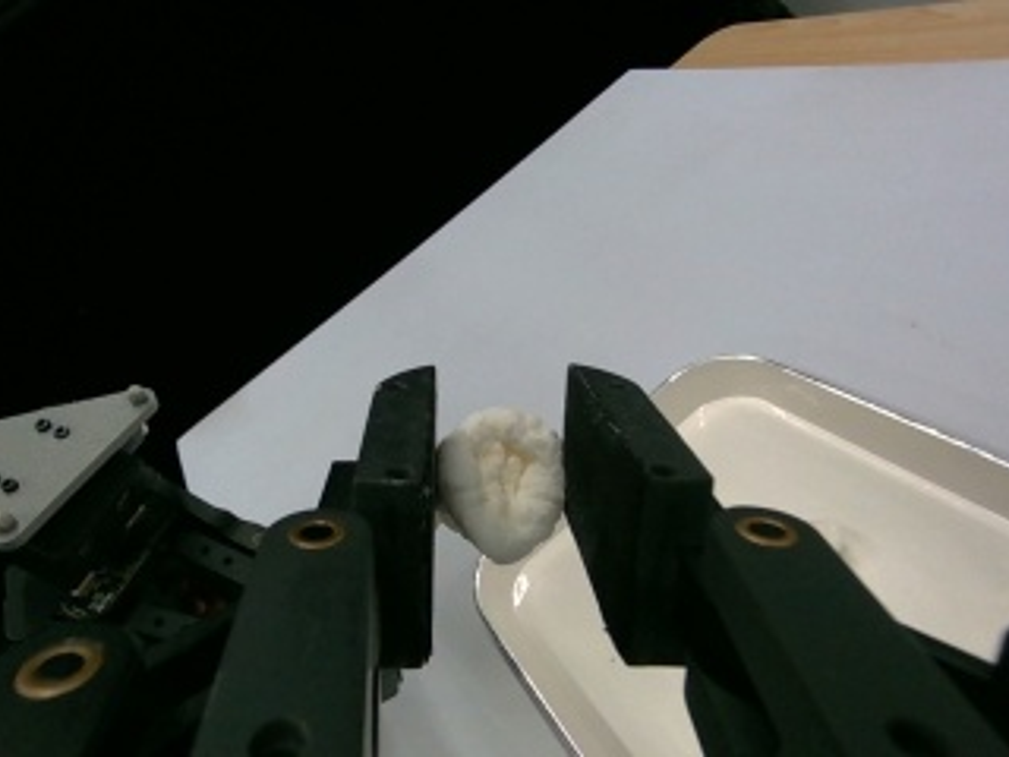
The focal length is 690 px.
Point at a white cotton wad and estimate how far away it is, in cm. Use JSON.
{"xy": [496, 458], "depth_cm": 9.1}
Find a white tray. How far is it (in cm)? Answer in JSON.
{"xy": [963, 537], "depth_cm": 20.2}
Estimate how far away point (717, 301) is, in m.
0.34
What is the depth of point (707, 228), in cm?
38.2
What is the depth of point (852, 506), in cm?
22.7
